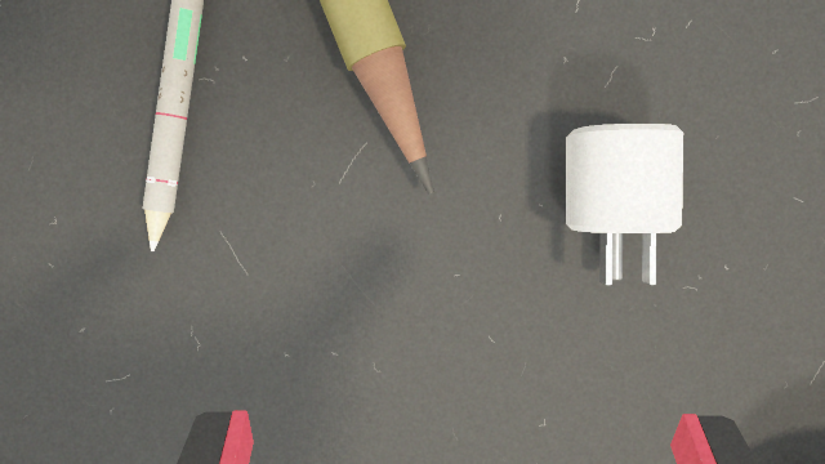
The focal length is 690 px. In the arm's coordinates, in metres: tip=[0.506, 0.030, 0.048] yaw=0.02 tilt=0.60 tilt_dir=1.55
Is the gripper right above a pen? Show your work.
Pen: at (172, 115)
Where the gripper would land, going straight down: (425, 313)
Gap right in the image ≈ -0.077 m
Gap up in the image ≈ 0.061 m
Image right, in the arm's axes = (cos(yaw), sin(yaw)) = (cos(0.02), sin(0.02)) = (1.000, 0.020)
Image up, in the arm's axes = (-sin(yaw), cos(yaw)) = (-0.020, 1.000)
Move = gap right × image right + gap up × image up = -0.077 × (1.000, 0.020) + 0.061 × (-0.020, 1.000) = (-0.078, 0.059) m
New position = tip + move = (0.506, 0.030) + (-0.078, 0.059) = (0.428, 0.089) m
Length of the move = √((-0.078)² + 0.059²) = 0.098 m
Lined up (within 0.02 m)? 0.098 ≥ 0.02, so no
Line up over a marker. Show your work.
Marker: at (380, 71)
Where the gripper would land, going straight down: (425, 313)
Gap right in the image ≈ -0.015 m
Gap up in the image ≈ 0.073 m
Image right, in the arm's axes = (cos(yaw), sin(yaw)) = (cos(0.02), sin(0.02)) = (1.000, 0.020)
Image up, in the arm's axes = (-sin(yaw), cos(yaw)) = (-0.020, 1.000)
Move = gap right × image right + gap up × image up = -0.015 × (1.000, 0.020) + 0.073 × (-0.020, 1.000) = (-0.016, 0.073) m
New position = tip + move = (0.506, 0.030) + (-0.016, 0.073) = (0.490, 0.103) m
Length of the move = √((-0.016)² + 0.073²) = 0.075 m
Lined up before moving (within 0.02 m)? 0.075 ≥ 0.02, so no
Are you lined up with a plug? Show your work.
Plug: at (624, 188)
Where the gripper would land, going straight down: (425, 313)
Gap right in the image ≈ 0.052 m
Gap up in the image ≈ 0.040 m
Image right, in the arm's axes = (cos(yaw), sin(yaw)) = (cos(0.02), sin(0.02)) = (1.000, 0.020)
Image up, in the arm's axes = (-sin(yaw), cos(yaw)) = (-0.020, 1.000)
Move = gap right × image right + gap up × image up = 0.052 × (1.000, 0.020) + 0.040 × (-0.020, 1.000) = (0.051, 0.041) m
New position = tip + move = (0.506, 0.030) + (0.051, 0.041) = (0.557, 0.071) m
Length of the move = √(0.051² + 0.041²) = 0.065 m
Lined up (within 0.02 m)? 0.065 ≥ 0.02, so no
